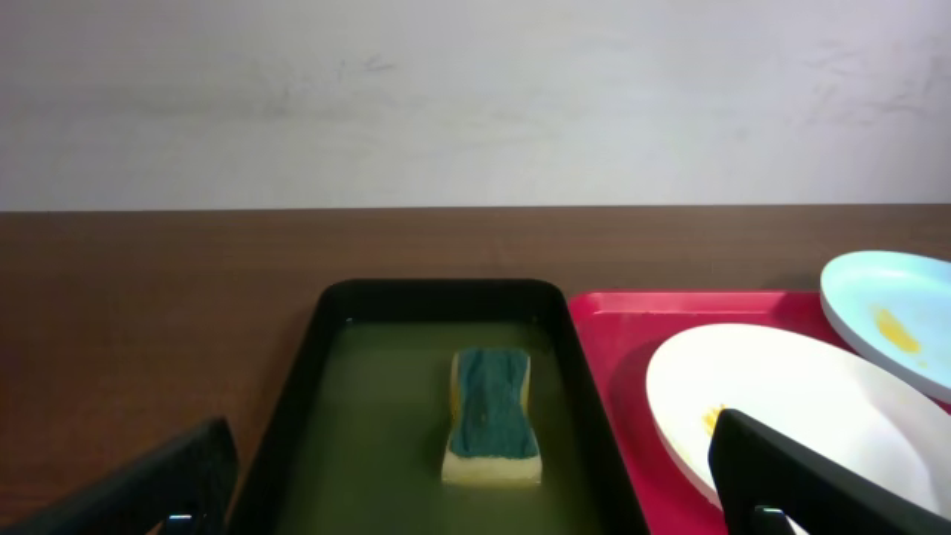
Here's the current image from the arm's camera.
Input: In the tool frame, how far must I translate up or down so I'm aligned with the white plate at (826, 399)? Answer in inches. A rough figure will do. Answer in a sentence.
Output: The TCP, moving up or down in the gripper frame to center on the white plate at (826, 399), needs to go 6 inches down.
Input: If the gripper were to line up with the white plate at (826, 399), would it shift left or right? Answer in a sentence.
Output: Relative to the gripper, the white plate at (826, 399) is on the right.
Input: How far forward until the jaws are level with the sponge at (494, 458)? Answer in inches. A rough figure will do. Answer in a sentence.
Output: Depth-wise, along the approach, the sponge at (494, 458) lies in front of the fingers by 5 inches.
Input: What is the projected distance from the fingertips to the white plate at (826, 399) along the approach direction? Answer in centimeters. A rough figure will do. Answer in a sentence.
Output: The white plate at (826, 399) lies ahead of the gripper tips, along the gripper axis, by 19 centimeters.
